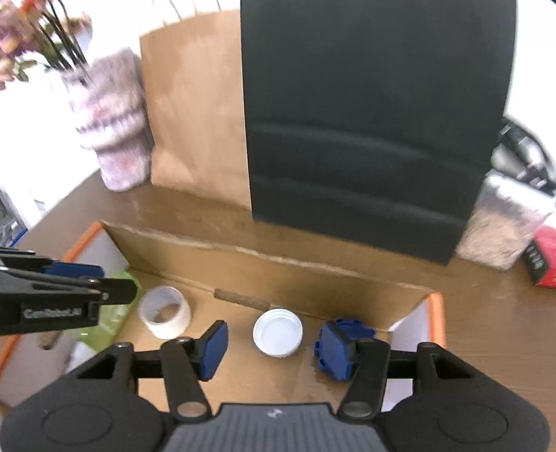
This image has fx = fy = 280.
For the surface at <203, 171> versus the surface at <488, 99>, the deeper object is the surface at <203, 171>.
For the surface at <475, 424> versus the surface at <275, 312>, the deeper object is the surface at <275, 312>.
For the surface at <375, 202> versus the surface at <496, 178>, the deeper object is the surface at <375, 202>.
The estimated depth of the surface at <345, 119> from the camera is 24.6 centimetres.
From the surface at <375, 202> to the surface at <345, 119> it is 9.2 centimetres.
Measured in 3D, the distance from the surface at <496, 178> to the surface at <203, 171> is 35.9 centimetres.
